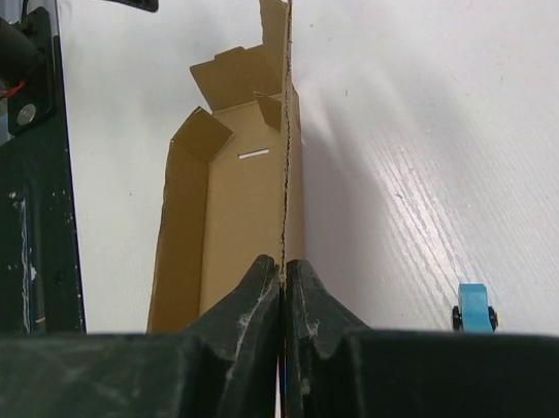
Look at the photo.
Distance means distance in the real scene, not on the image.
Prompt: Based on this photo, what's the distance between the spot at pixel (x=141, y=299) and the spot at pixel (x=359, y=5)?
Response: Around 335 millimeters.

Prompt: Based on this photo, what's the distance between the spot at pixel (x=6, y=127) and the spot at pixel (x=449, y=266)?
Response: Around 547 millimeters.

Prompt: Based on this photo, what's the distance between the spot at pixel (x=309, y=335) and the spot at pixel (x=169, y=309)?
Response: Around 242 millimeters.

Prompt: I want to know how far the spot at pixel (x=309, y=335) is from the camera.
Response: Depth: 76 millimeters.

